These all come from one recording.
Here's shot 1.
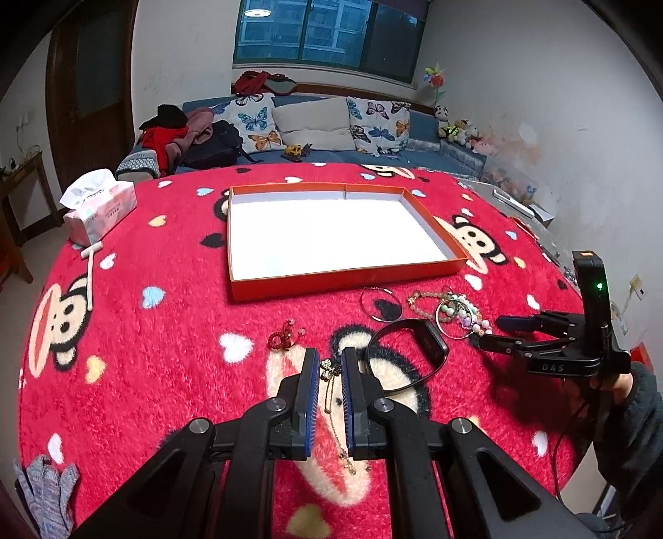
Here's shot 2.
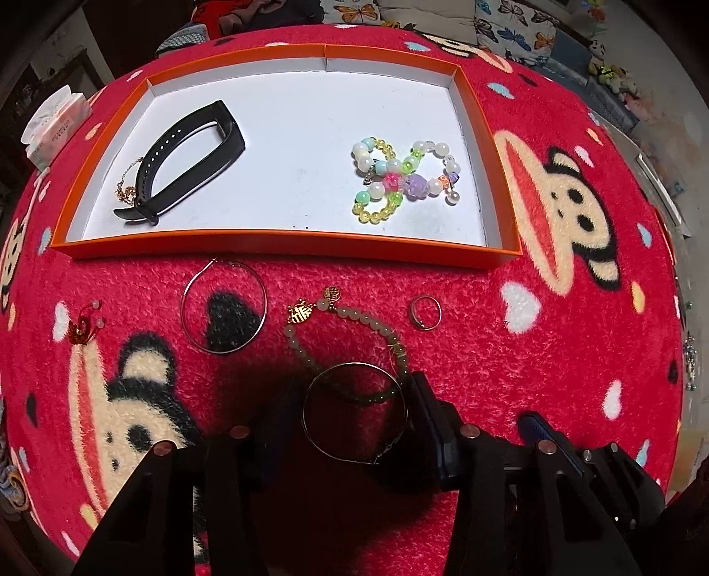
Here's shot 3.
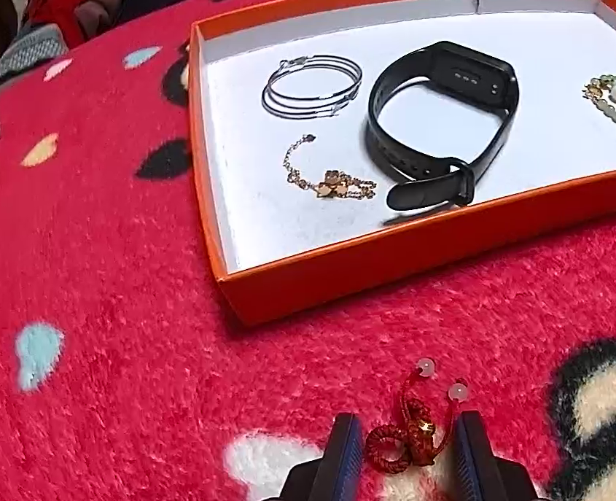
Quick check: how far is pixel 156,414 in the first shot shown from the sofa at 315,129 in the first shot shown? 190.4 centimetres.
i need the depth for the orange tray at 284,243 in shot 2 11.7 centimetres.
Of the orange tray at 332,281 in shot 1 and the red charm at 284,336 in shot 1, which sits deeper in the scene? The orange tray.
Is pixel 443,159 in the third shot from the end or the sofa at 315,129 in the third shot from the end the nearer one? The sofa at 315,129 in the third shot from the end.
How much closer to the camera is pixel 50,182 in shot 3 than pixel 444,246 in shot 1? 12.4 centimetres.
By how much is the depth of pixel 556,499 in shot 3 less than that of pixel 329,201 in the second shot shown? 4.6 centimetres.
